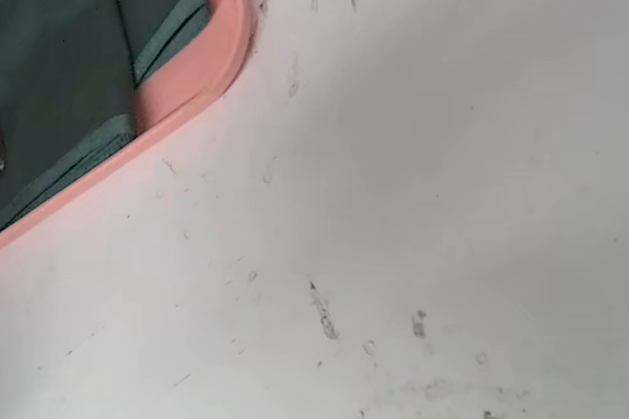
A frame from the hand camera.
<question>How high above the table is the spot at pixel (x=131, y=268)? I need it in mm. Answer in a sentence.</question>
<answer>Its height is 0 mm.</answer>
